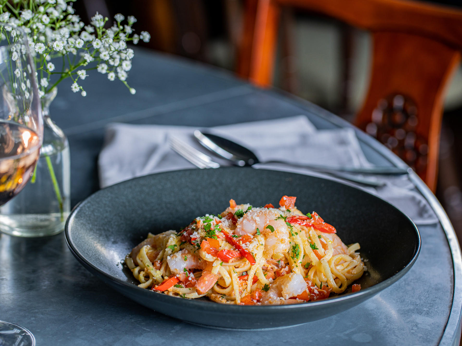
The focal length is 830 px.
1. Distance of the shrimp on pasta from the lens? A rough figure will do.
0.57 m.
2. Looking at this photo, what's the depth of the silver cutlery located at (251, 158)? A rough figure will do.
0.76 m.
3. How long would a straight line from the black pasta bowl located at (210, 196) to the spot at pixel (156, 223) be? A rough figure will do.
0.05 m.
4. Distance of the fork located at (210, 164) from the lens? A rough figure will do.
0.77 m.
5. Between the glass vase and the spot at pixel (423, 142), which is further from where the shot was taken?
The spot at pixel (423, 142).
